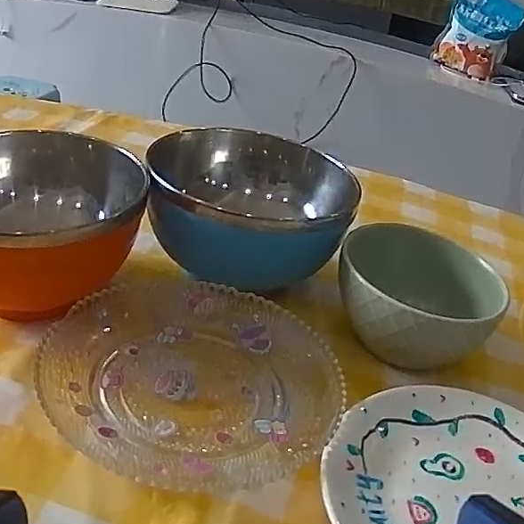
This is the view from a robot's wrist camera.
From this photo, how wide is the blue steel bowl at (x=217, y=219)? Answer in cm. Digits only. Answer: 10.4
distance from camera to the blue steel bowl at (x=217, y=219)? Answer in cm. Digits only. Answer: 33.1
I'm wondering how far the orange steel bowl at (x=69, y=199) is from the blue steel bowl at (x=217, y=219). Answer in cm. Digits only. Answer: 9.0
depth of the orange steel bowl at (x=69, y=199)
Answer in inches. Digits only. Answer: 14.1
